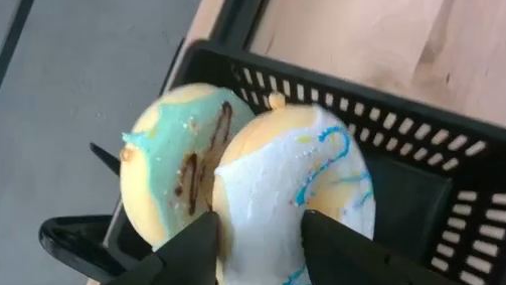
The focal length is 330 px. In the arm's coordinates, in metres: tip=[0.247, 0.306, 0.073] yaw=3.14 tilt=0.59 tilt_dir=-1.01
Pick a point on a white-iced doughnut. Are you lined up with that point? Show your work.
White-iced doughnut: at (297, 219)
Going straight down, the gripper lands at: (263, 223)
Gap right in the picture ≈ 0.012 m
Gap up in the picture ≈ 0.002 m
Picture right, in the arm's axes = (cos(yaw), sin(yaw)) = (cos(3.14), sin(3.14)) = (-1.000, 0.002)
Picture up, in the arm's axes = (-sin(yaw), cos(yaw)) = (-0.002, -1.000)
Move = gap right × picture right + gap up × picture up = 0.012 × (-1.000, 0.002) + 0.002 × (-0.002, -1.000) = (-0.012, -0.002) m
Goal = tip + move = (0.247, 0.306) + (-0.012, -0.002) = (0.235, 0.304) m
Length of the move = √((-0.012)² + (-0.002)²) = 0.012 m
Lined up (within 0.02 m)? 0.012 < 0.02, so yes
